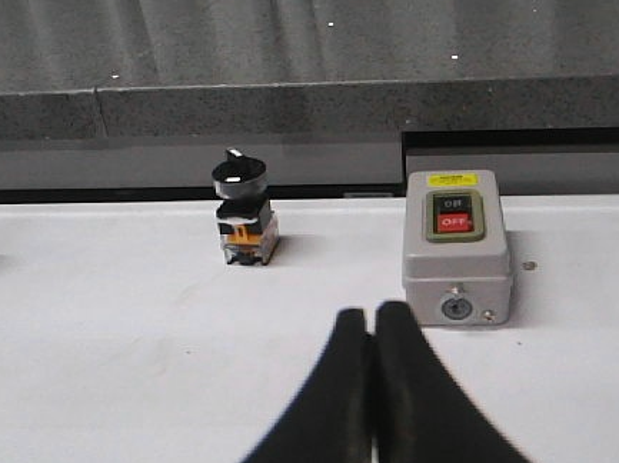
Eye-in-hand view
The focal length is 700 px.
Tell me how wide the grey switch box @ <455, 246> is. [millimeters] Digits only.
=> 56
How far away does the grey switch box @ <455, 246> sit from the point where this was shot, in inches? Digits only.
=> 14.9
